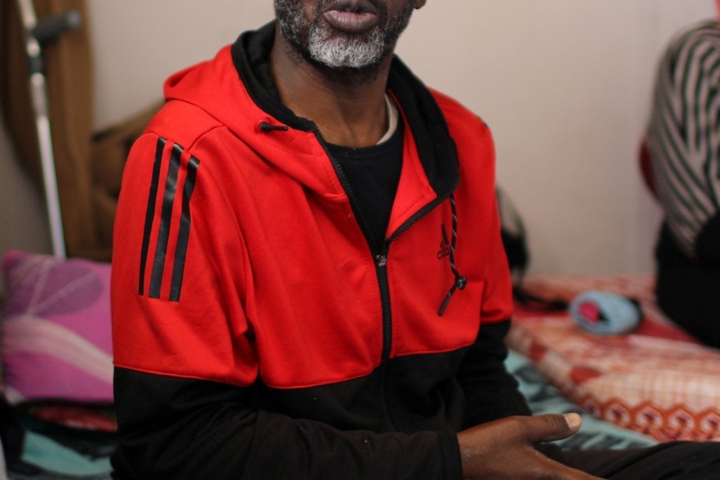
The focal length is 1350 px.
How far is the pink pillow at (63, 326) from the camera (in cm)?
259.4
